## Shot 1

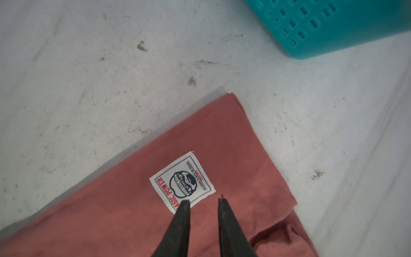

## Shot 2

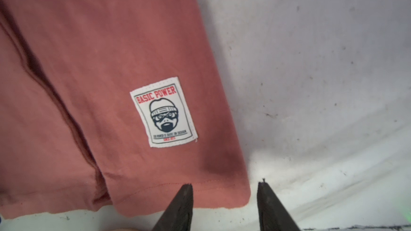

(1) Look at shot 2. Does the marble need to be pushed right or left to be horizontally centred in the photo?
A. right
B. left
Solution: B.
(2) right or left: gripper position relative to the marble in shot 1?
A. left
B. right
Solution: B.
